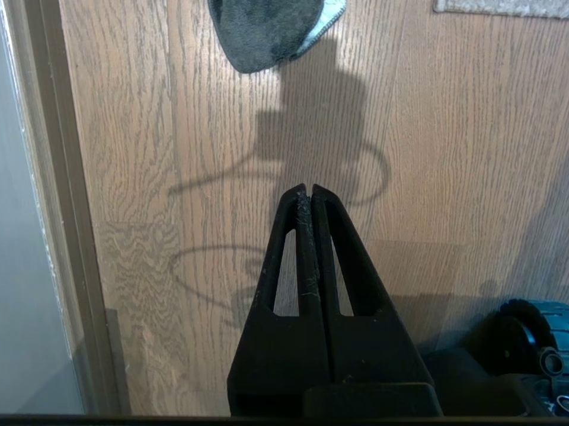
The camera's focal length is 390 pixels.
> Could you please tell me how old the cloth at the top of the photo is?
I'm sorry, but the cloth's age can't be determined from this photo.
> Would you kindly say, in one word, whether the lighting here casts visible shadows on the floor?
Yes
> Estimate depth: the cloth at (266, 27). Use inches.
15.6 inches
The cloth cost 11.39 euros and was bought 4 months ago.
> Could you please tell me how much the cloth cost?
11.39 euros
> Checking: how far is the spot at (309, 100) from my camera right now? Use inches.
17.9 inches
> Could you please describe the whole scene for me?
The photo looks down at a wood-grain floor, with a black gripper pointing up from the bottom centre and shadows falling across the boards. A dark grey and light blue cloth lies at the top, near the edge of a pale, textured mat in the top right corner. A frame and a grey-blue surface run along the left side, and some black and blue equipment is at the lower right.
